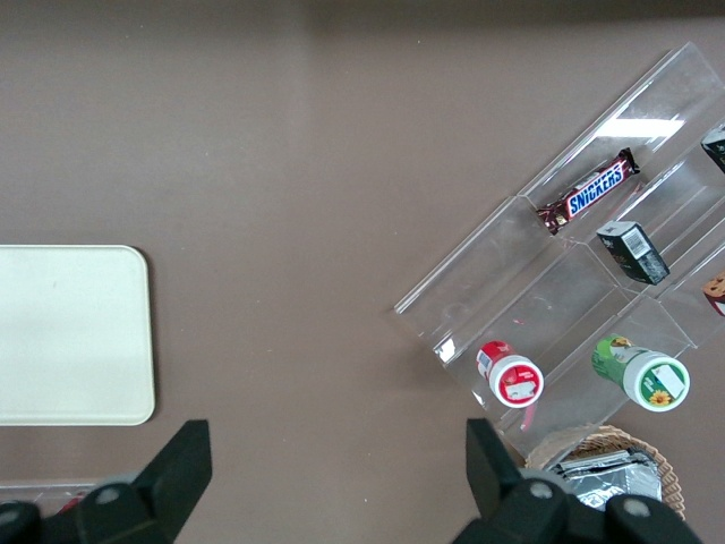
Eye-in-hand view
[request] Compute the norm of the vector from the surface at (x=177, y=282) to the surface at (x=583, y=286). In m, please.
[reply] 0.561 m
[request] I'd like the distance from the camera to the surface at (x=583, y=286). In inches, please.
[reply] 24.4 in
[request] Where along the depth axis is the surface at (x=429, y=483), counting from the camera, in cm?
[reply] 65.6 cm
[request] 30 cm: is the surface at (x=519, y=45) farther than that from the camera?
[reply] yes
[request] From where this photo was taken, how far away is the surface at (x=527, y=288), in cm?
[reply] 61.8 cm
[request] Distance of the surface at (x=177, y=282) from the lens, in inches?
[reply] 24.6 in
